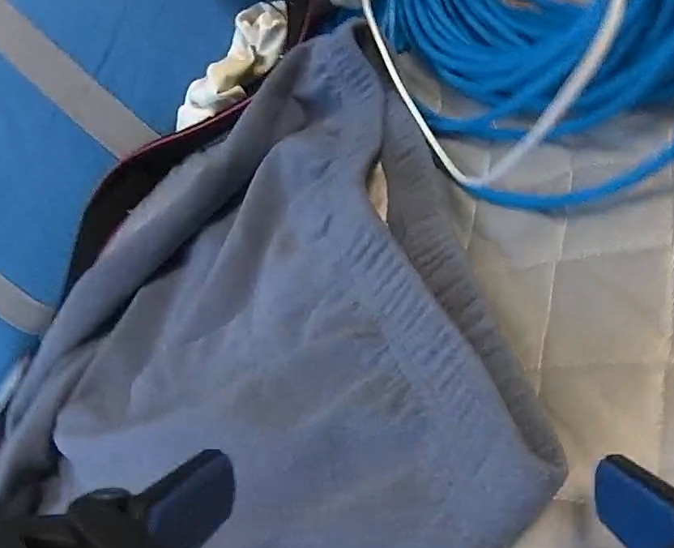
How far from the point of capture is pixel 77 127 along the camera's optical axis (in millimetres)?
519

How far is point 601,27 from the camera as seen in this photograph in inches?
8.08

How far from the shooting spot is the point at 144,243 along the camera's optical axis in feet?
1.300

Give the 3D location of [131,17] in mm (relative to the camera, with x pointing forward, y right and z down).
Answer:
(492, -192, -233)

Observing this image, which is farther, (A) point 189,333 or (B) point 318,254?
(A) point 189,333

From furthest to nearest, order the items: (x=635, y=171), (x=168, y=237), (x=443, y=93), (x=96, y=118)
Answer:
(x=96, y=118) > (x=168, y=237) > (x=443, y=93) > (x=635, y=171)

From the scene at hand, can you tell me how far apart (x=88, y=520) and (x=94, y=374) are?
326 millimetres

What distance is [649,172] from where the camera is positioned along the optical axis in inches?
7.65

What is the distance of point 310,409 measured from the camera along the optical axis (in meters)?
0.239

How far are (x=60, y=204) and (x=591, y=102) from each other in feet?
1.610

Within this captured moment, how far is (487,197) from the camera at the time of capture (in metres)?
0.255

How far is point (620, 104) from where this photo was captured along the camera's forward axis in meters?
0.208

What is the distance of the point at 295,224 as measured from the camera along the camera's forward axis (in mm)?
324

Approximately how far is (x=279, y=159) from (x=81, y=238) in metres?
0.261

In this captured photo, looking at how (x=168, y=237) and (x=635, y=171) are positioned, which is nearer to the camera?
(x=635, y=171)

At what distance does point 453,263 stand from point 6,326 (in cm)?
53.7

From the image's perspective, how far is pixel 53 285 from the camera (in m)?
0.574

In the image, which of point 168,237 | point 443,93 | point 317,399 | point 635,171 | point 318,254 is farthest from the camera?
point 168,237

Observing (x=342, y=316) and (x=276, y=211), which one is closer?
(x=342, y=316)

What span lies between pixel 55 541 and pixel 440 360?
0.506ft

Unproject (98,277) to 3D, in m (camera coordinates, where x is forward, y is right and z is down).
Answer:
(0.403, -0.169, 0.001)

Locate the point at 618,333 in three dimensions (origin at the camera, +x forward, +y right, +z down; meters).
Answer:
(0.185, 0.094, 0.019)

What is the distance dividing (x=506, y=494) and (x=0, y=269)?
1.853 ft
